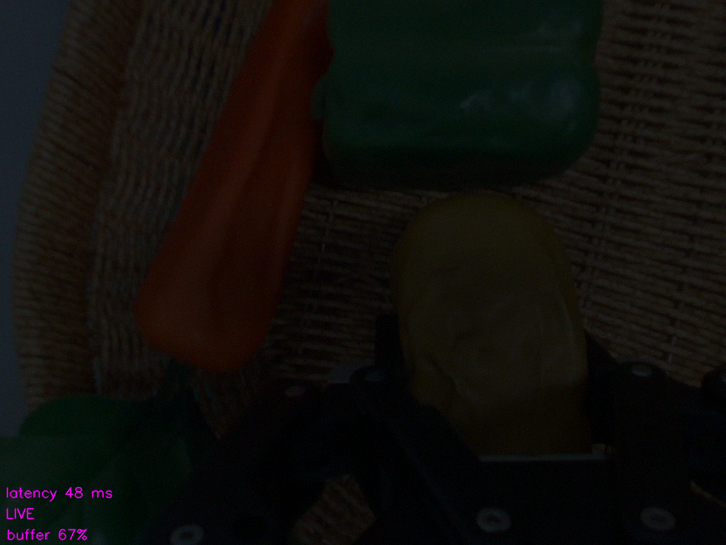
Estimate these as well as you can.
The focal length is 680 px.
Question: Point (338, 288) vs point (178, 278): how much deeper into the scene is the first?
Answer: Point (338, 288) is farther by 1.7 inches.

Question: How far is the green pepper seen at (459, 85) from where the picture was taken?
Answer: The green pepper seen at (459, 85) sits about 7.3 inches away.

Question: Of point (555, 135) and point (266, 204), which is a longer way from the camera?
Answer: I think point (266, 204).

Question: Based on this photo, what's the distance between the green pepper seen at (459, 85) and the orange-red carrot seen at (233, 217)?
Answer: It comes to 3.1 inches.

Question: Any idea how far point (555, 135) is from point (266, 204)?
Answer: roughly 3.5 inches

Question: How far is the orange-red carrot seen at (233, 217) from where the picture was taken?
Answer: Around 8.3 inches.

